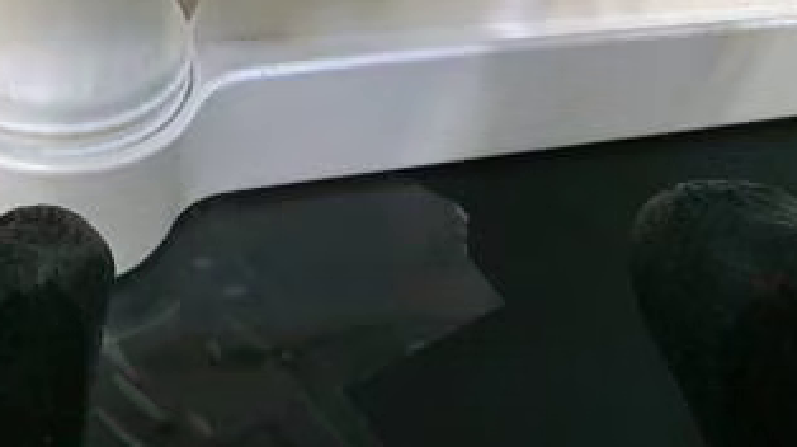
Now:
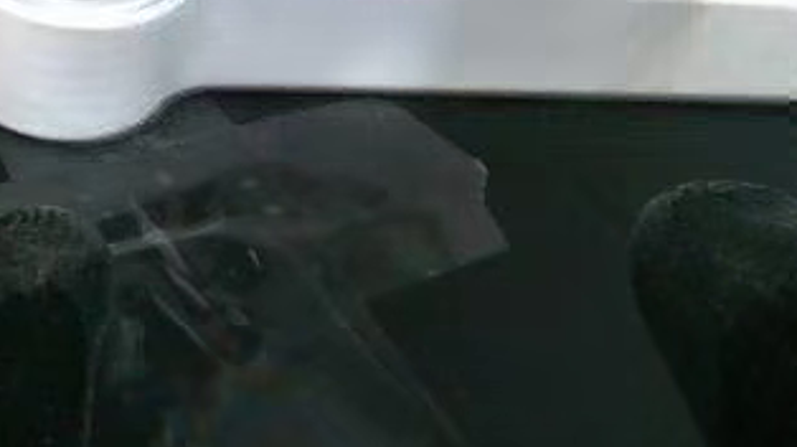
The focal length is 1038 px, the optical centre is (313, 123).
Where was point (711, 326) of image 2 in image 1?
on the gripper
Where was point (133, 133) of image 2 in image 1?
[136, 270]
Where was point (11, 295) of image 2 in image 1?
on the gripper
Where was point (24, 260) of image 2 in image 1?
on the gripper
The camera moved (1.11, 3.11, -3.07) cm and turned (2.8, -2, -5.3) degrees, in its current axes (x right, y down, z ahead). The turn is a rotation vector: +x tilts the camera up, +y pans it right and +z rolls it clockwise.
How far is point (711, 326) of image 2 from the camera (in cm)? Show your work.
In image 1: it moves with the camera, so can't triangulate
Depth by eye ~ 8.4 cm
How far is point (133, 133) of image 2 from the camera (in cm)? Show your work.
In image 1: (136, 270)
Lens distortion: small
Corrected for the turn = (136, 270) rotated by (-2.8, 2, 5.3) degrees = (157, 306)
Shift in y = 306 - 133 = 173 px
Pixels from centre = 306 - 123 = 183 px
Depth = (focal length * move down - pixels from centre * move ahead) / shift = (1038 * 3.11 - 183 * (-3.07)) / 173 = (3228.18 - (-561.81)) / 173 = 3789.99 / 173 = 21.9 cm
